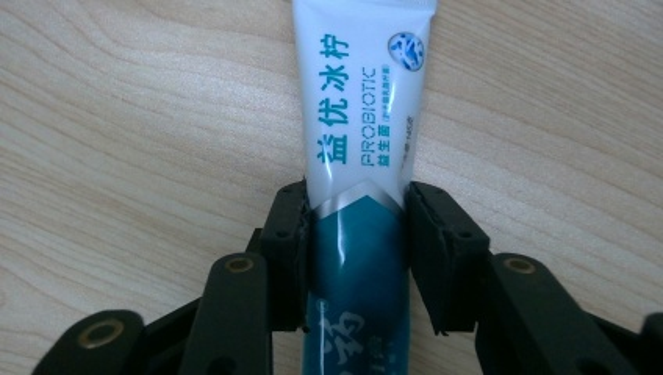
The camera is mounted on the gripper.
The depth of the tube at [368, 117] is 3 in.
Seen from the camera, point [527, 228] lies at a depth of 4 in.
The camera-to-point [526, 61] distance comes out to 4 in.
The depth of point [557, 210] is 4 in.
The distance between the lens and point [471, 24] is 4 in.
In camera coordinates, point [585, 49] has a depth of 4 in.
